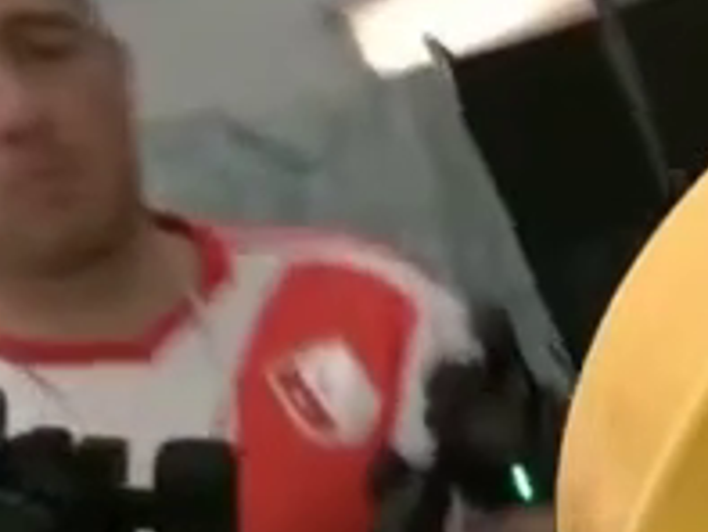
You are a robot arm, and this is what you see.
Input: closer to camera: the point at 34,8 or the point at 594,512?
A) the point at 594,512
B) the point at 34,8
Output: A
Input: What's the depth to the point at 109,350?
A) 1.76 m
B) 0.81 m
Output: B
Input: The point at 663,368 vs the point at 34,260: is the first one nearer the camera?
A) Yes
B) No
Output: A
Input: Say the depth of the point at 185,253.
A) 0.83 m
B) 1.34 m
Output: A
